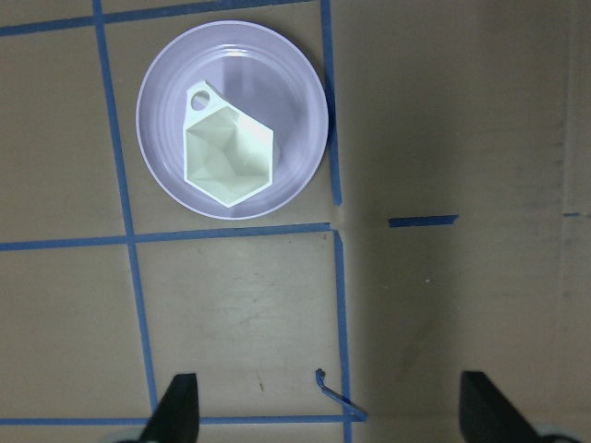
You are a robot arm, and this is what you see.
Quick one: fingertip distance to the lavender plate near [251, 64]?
The distance from the fingertips to the lavender plate is 36.2cm.

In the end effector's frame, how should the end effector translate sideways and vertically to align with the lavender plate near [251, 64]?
The in-plane displacement from the gripper axis to the lavender plate near [251, 64] amounts to 6.1cm left and 19.1cm up.

